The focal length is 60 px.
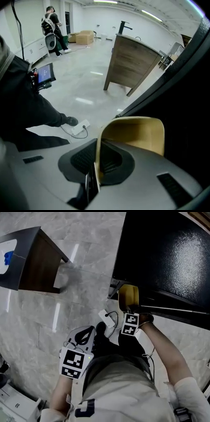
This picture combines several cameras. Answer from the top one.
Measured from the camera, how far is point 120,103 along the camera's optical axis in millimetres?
971

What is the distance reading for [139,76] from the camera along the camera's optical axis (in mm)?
669

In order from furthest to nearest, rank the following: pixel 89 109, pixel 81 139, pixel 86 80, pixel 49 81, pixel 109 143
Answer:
pixel 86 80
pixel 89 109
pixel 81 139
pixel 49 81
pixel 109 143

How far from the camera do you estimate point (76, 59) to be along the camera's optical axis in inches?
52.97

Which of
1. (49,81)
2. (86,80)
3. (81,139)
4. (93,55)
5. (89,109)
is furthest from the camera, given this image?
(93,55)

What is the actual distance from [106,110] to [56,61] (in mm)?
1930

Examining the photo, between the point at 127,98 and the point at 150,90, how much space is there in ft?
3.190

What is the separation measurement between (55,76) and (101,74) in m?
0.965

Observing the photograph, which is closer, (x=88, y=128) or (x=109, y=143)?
(x=109, y=143)

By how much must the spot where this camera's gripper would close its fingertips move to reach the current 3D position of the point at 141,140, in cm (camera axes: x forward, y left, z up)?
(3.1, -11.1, -3.2)

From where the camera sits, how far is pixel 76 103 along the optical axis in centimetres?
84.7

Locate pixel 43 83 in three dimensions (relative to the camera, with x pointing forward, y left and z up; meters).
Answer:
(0.165, 0.233, 0.084)

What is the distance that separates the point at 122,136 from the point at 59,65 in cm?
188.2

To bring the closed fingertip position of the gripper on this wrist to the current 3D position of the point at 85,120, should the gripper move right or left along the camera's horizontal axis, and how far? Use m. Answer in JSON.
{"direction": "left", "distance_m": 0.228}

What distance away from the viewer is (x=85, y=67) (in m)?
1.224

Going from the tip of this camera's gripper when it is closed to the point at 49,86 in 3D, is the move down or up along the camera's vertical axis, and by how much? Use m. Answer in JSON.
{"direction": "up", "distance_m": 0.128}

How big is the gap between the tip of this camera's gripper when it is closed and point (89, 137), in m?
0.704

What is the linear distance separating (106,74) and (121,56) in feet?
2.335

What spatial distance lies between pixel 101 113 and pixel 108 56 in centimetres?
180.1

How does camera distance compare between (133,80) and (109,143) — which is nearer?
(109,143)

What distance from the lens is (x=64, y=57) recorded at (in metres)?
1.341

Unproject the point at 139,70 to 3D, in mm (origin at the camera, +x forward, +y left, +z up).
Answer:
(596, -386, 385)

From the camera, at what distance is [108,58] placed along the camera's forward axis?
1.566 meters

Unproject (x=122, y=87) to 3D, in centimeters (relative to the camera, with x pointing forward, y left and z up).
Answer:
(111.7, -31.6, 31.4)

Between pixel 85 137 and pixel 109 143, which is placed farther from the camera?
pixel 85 137

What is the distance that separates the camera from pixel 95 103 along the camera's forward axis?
892 millimetres

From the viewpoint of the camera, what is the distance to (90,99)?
0.909 m
